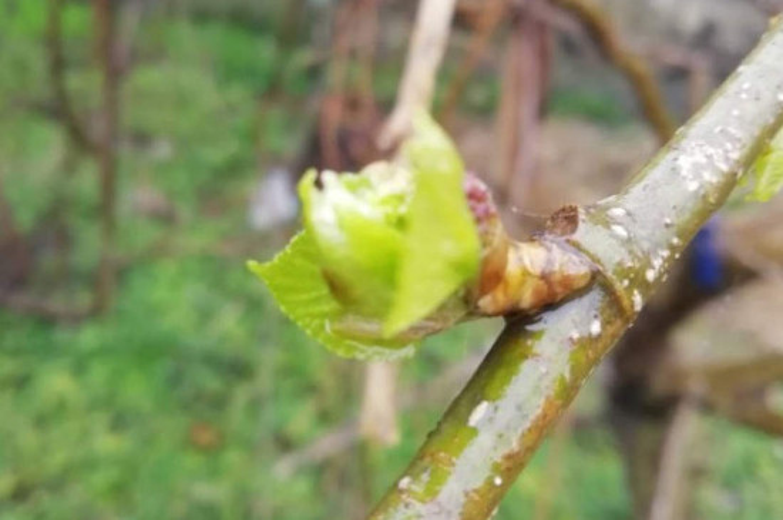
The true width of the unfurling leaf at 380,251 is 0.9 inches.
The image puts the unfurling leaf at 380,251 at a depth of 6.6 inches.
